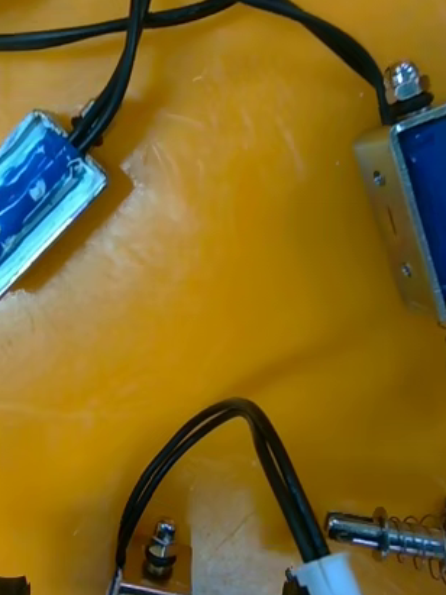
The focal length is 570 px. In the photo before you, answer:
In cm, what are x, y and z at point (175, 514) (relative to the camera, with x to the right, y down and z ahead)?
(-0.9, 4.4, 11.2)

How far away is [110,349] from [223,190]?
0.117 feet

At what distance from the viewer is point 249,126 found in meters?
0.098

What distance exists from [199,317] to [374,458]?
0.043 metres

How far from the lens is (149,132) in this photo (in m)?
0.098

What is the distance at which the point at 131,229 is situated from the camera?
0.101 meters

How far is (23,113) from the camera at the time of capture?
9.8 centimetres

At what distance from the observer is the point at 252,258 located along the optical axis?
10.2cm

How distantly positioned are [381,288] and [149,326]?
0.042 meters

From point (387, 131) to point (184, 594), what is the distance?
8.4 centimetres

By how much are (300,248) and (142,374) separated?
0.037 metres

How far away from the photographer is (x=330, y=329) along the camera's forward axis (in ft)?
0.343

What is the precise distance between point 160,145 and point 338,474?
0.069 metres

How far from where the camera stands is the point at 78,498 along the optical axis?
11.1cm

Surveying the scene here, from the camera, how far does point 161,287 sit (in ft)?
0.339

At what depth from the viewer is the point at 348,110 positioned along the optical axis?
98 millimetres

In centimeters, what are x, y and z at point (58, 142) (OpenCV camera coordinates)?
(-2.5, -2.3, 8.4)

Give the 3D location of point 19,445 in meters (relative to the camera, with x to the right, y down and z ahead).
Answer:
(-0.041, 0.030, 0.109)
